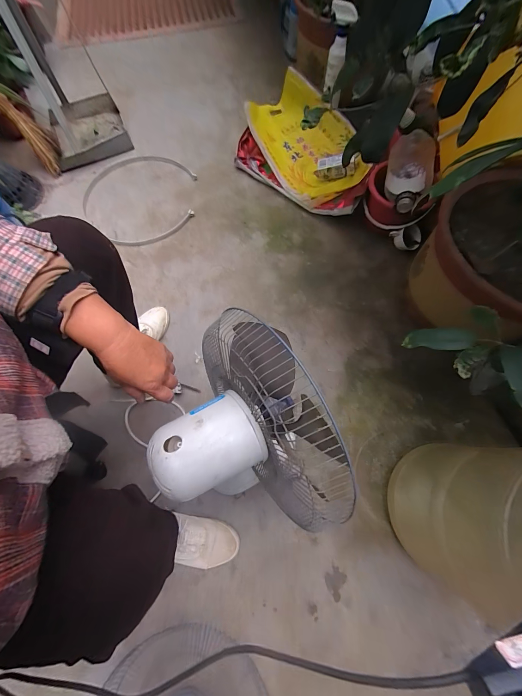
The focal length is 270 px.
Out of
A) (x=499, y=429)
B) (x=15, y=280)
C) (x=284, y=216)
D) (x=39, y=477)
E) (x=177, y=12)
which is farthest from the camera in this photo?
(x=177, y=12)

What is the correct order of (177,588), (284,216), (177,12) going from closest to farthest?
(177,588) < (284,216) < (177,12)

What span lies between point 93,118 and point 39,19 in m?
0.618

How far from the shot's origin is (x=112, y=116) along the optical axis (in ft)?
3.558

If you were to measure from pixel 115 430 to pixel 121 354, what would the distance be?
44.2 centimetres

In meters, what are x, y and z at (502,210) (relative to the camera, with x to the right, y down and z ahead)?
(0.484, -0.276, 0.545)

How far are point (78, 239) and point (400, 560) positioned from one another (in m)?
0.894

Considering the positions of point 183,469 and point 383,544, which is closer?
point 183,469

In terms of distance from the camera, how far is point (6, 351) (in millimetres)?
228

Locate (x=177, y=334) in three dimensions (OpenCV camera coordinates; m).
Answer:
(-0.244, -0.039, 0.796)

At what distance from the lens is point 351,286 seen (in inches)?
33.42

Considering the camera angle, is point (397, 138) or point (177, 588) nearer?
point (177, 588)

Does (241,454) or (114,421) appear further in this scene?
(114,421)

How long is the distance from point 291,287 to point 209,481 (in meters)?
0.652

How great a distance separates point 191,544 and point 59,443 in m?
0.469

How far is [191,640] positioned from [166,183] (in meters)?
1.357

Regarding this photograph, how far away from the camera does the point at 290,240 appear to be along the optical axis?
36.12 inches

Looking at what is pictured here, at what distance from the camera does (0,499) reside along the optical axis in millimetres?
182

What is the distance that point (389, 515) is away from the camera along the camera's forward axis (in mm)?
638

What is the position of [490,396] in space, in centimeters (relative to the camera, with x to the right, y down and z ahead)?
(59.5, 12.5, 70.3)

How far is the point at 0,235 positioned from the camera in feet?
0.996

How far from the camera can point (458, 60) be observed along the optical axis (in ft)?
0.739

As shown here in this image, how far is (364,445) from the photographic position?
699 mm
